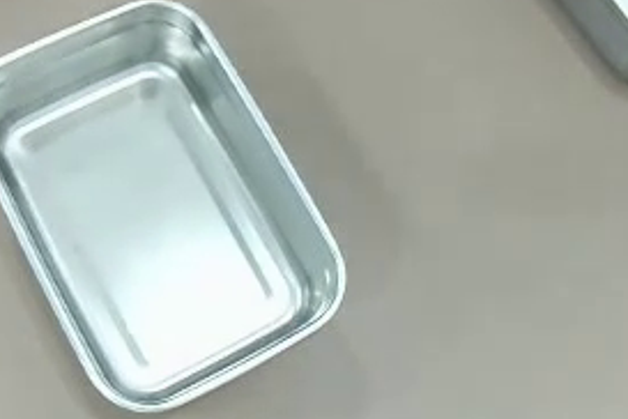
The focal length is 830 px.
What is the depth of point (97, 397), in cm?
40.3
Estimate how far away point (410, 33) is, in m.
0.470
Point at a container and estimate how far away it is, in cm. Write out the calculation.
Pixel: (171, 233)
Opposite edges: (65, 31), (242, 369)
Size in pixels = √((242 − 65)² + (369 − 31)²) = 382 px
Actual size ≈ 18.8 cm
Distance from the camera = focal length × actual size / size in pixels = 830 × 18.8 / 382 = 40.8 cm
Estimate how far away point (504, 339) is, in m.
0.427
